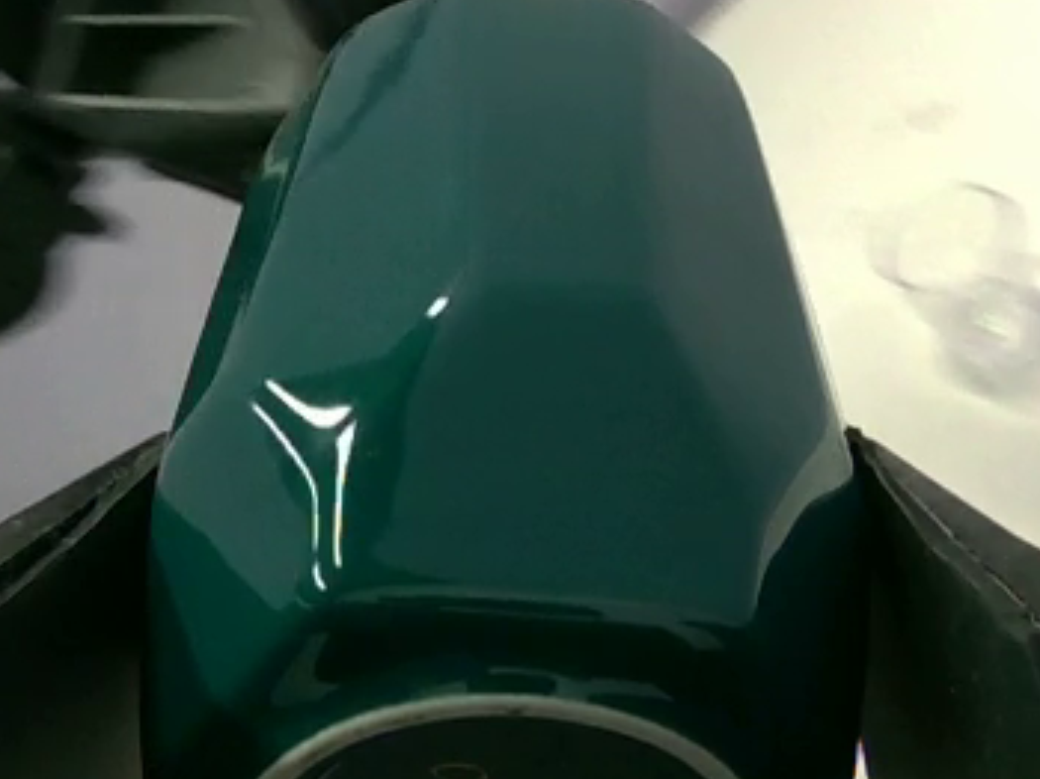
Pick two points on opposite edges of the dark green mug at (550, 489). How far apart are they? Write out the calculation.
True span ≈ 6.9 cm
Opposite edges: (162, 469), (859, 506)
Apparent span = √((859 − 162)² + (506 − 469)²) = 698 px
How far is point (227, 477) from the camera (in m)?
0.106
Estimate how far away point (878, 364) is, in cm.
60.7
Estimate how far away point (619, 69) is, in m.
0.156
